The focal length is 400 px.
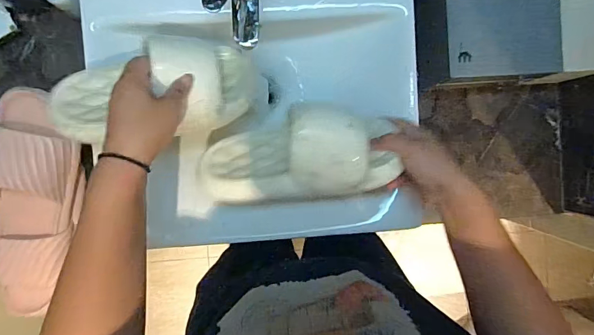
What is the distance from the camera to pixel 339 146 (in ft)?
1.494

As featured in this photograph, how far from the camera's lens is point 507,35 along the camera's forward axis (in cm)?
55.9

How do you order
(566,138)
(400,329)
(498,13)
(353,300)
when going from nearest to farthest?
(400,329) → (353,300) → (498,13) → (566,138)

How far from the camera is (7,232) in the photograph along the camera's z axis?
0.586 m

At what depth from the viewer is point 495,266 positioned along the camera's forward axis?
1.394ft

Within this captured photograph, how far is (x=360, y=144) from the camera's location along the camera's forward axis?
456 mm

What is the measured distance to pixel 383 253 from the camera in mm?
706

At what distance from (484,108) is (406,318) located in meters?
0.463

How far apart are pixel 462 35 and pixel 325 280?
0.384m

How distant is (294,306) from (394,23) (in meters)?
0.398

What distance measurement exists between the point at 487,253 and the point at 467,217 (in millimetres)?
42

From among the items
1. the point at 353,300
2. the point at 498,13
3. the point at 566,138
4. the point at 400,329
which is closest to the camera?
the point at 400,329

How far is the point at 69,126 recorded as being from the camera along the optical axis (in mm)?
477

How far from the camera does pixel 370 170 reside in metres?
0.465

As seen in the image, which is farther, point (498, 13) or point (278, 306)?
point (498, 13)

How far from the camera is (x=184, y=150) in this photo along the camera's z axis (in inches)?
23.70

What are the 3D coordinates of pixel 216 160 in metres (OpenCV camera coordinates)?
(-0.104, -0.009, 0.527)

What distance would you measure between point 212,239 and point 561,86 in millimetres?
604

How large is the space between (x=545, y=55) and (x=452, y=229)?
31.6 centimetres

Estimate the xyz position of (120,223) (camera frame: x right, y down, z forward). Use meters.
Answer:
(-0.162, 0.052, 0.375)

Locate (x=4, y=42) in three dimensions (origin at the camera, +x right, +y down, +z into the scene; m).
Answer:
(-0.466, -0.200, 0.650)

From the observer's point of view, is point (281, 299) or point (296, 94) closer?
point (281, 299)
